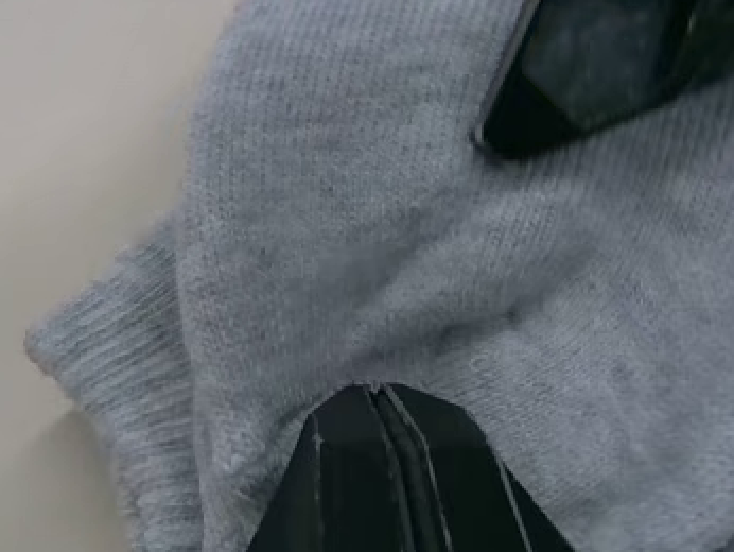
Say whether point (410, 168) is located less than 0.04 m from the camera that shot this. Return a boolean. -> false
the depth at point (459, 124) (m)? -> It's roughly 0.098 m from the lens.
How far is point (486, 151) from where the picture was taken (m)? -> Roughly 0.098 m from the viewpoint.
